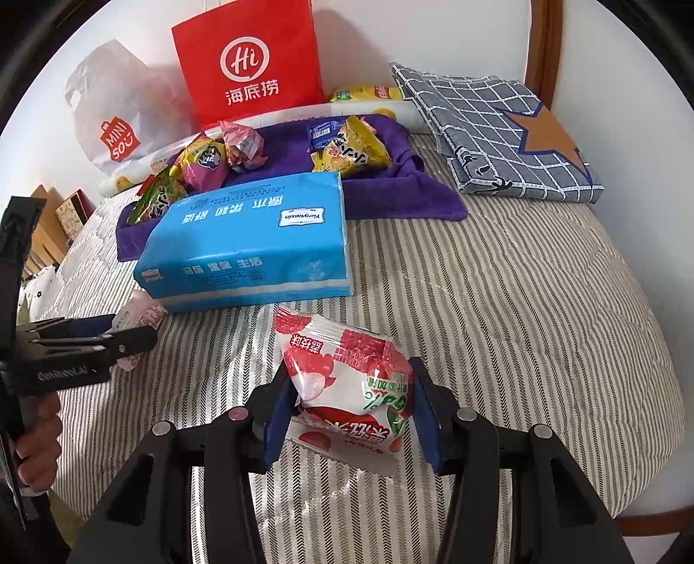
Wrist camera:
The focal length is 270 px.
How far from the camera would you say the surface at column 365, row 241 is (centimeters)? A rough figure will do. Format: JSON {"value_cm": 22}
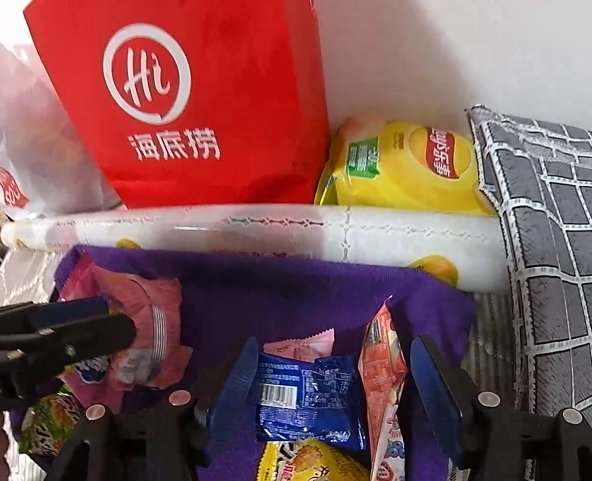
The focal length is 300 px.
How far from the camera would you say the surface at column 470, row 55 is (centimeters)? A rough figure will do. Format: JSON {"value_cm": 21}
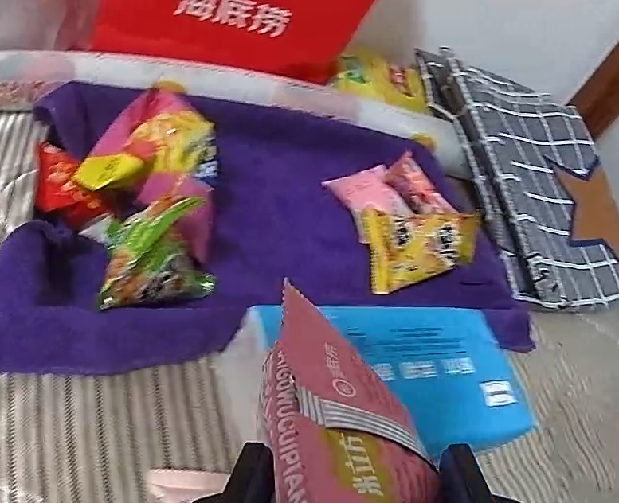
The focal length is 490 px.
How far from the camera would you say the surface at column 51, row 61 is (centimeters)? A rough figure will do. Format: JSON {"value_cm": 31}
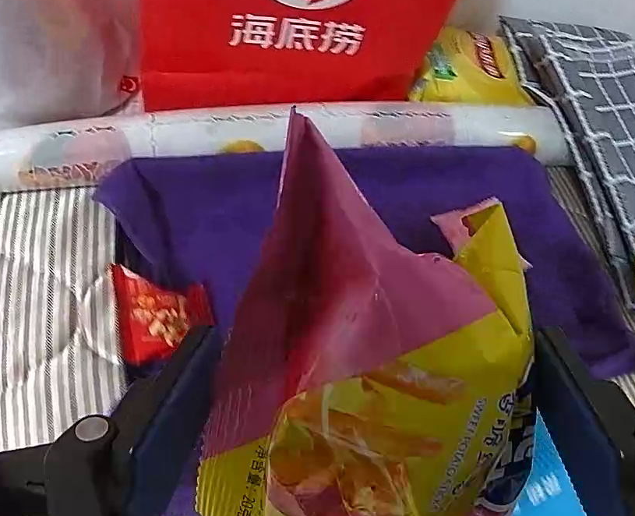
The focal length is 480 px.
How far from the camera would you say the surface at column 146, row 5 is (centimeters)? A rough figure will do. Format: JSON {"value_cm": 27}
